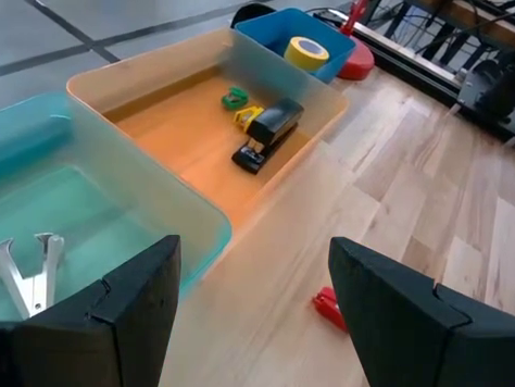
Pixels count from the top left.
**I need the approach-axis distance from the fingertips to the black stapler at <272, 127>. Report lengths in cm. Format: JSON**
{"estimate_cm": 27.1}

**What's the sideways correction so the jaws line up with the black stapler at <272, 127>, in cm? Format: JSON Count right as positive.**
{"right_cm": 3.8}

